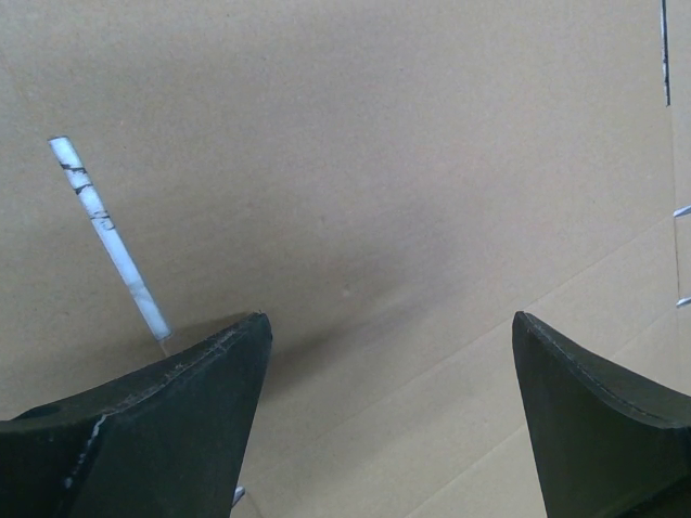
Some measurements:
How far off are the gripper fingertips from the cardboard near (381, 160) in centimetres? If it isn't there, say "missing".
5.6

